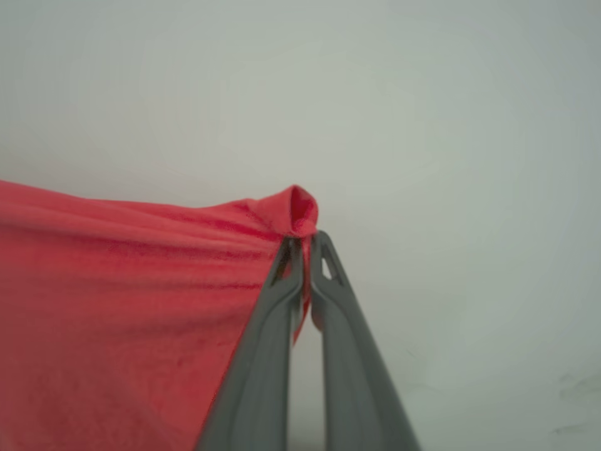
[request] Range to the spot at 444,23, in inches? Tell me briefly.
[reply] I'd estimate 8.2 inches.
[request] distance from the spot at 160,72 to the spot at 403,190, in inches? Tell me briefly.
[reply] It comes to 8.5 inches.
[request] Does the spot at 326,141 sit beyond the 17 inches mark from the camera? (Y/N)
[reply] N.
[request] Compute the depth of the spot at 160,72 in camera coordinates. Measure in inches. Tell me briefly.
[reply] Estimated at 9.0 inches.
